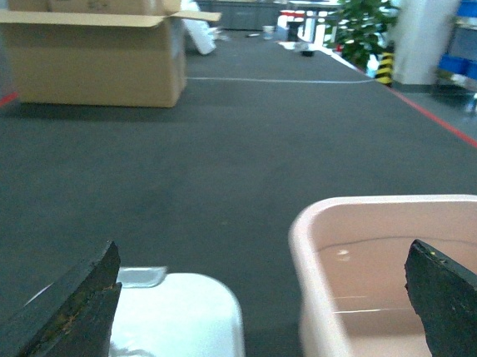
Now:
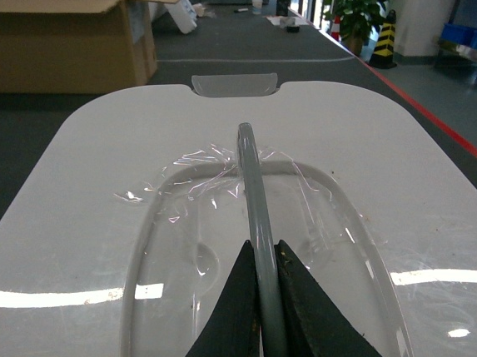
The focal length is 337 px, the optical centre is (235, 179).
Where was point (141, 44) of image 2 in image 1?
[176, 60]
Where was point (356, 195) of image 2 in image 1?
out of view
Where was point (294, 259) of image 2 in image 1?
on the gripper
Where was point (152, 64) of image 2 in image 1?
[183, 80]
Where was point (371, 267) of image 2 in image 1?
out of view
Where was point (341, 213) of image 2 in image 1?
out of view
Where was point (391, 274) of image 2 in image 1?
out of view
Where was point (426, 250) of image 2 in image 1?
out of view
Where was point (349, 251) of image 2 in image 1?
out of view
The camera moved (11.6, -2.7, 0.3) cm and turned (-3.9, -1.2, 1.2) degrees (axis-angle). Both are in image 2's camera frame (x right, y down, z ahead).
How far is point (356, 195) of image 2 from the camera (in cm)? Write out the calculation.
Match in image 1: out of view, so can't triangulate
Depth ~ 16.5 cm
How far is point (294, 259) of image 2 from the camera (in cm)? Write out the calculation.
Match in image 1: it moves with the camera, so can't triangulate
Depth ~ 8.6 cm
